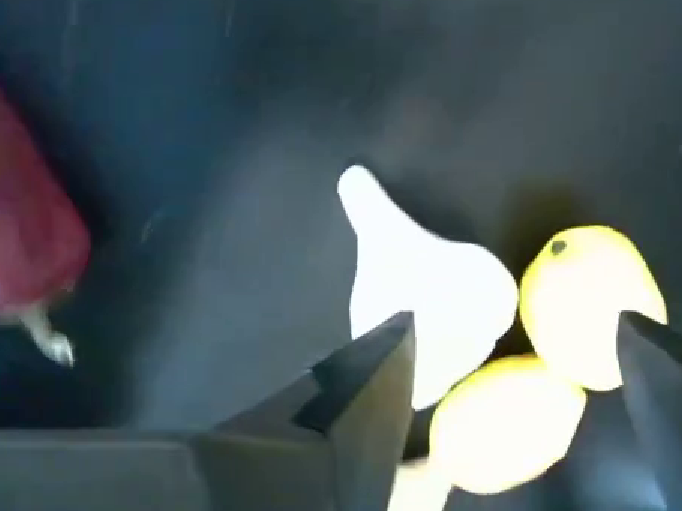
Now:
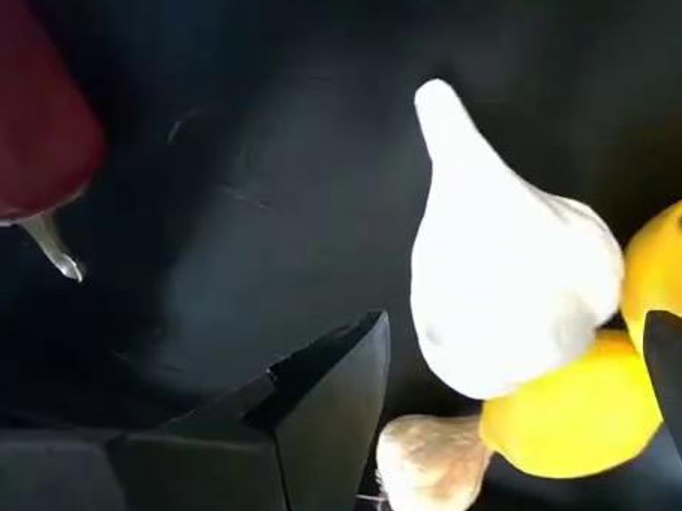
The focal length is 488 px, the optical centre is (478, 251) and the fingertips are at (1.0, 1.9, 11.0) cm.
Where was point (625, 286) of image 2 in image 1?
[521, 306]
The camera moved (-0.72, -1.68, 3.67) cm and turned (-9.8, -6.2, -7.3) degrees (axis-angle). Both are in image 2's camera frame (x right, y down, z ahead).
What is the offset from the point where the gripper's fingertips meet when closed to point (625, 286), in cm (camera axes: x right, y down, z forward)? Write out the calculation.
In image 1: (521, 306)
Lens distortion: small
With the camera's turn undone = (521, 306) rotated by (9.8, 6.2, 7.3) degrees = (572, 231)
Disparity in y = 231 − 286 = -55 px
Pixels from centre = 231 − 251 = -20 px
Depth = (focal length × move down − pixels from centre × move ahead) / disparity = (488 × (-1.68) − (-20) × 3.67) / (-55) = (-819.84 − (-73.4)) / (-55) = -746.44 / (-55) = 13.6 cm
Right of the camera = (x − centre x) × depth / focal length = (625 − 478) × 13.6 / 488 = 4.1 cm
Down from the camera = (y − centre y) × depth / focal length = (286 − 251) × 13.6 / 488 = 1.0 cm
From the fingertips = (right, down, depth) − fingertips = (4.1, 1.0, 13.6) − (1.0, 1.9, 11.0) = (3.1, -0.9, 2.6) cm
Between the fingers? no
